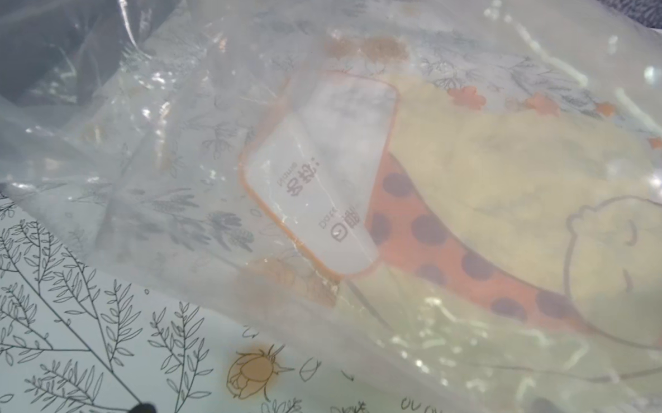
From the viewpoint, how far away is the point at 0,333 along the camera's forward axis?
6.80 inches

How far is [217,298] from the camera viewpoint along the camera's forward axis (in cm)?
18.0

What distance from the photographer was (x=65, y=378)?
0.528 feet

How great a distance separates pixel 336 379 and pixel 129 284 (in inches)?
4.29

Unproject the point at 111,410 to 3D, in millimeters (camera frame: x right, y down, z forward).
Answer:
(-88, 77, 153)

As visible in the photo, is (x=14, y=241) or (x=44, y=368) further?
(x=14, y=241)

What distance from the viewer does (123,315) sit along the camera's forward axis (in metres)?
0.18

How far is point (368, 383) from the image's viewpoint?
157 millimetres

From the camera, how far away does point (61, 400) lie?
6.14 inches

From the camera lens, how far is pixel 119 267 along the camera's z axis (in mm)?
191

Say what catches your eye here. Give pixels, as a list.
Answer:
- pale yellow pear (519, 198)

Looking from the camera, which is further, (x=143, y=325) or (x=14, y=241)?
(x=14, y=241)

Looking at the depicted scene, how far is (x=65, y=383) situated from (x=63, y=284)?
47 mm

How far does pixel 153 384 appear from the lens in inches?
6.23

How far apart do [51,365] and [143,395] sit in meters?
0.04

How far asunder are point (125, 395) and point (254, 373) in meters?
0.05

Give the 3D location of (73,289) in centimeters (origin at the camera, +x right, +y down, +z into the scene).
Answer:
(-12.5, 3.8, 18.5)
